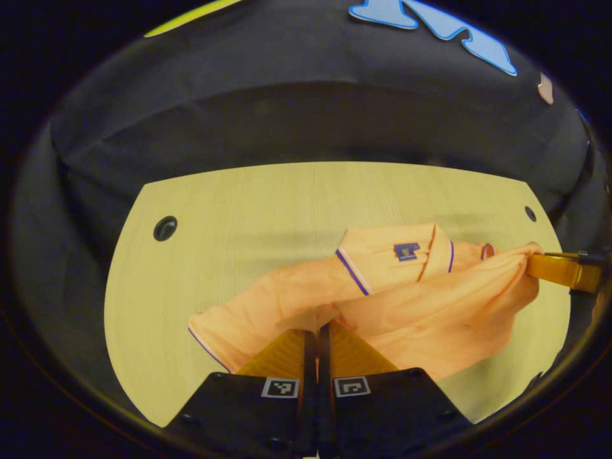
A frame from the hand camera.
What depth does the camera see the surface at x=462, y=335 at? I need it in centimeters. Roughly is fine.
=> Approximately 18 cm.
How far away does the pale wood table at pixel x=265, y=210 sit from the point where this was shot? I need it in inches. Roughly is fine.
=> Approximately 13 in.
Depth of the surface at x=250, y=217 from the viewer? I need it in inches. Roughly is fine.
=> Approximately 13 in.
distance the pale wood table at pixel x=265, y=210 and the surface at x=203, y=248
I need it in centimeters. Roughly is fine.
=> Approximately 13 cm.
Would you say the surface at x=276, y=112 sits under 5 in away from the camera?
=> No.
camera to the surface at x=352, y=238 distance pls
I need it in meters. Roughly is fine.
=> Approximately 0.29 m.
